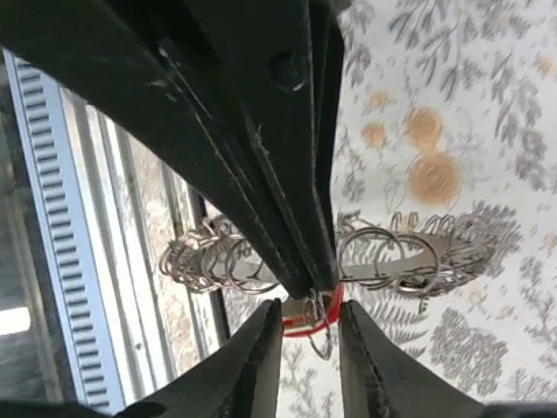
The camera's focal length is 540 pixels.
Prompt: Straight-line distance, the point at x=48, y=410 to the point at x=554, y=133? Use cm. No need to be exact. Leave out the unit.
Response: 43

Prompt: Which object, the point at x=48, y=410 or the point at x=225, y=60, has more distance to the camera?
Response: point at x=225, y=60

Prompt: The point at x=317, y=231 is less than 7.3 cm from camera, true?
Response: No.

Prompt: In this photo, does the point at x=423, y=182 lie less than 32 cm from the point the shot was taken from?
Response: No.

Prompt: What's the distance from my viewpoint to the point at x=26, y=82? Use cm. No need to be exact. Leave out the unit.
Response: 45

Prompt: Estimate depth: the point at x=18, y=362. Use cm. No need to be exact. Leave out the unit.
Response: 46

Prompt: Depth to the point at x=554, y=133, please. Use cm. No need to be exact. Leave out the unit.
Response: 40

Prompt: Taking depth into account, what's the distance between the point at x=317, y=231 and the point at x=423, y=182? Use cm. No need to be exact. Leave out the unit.
Response: 29

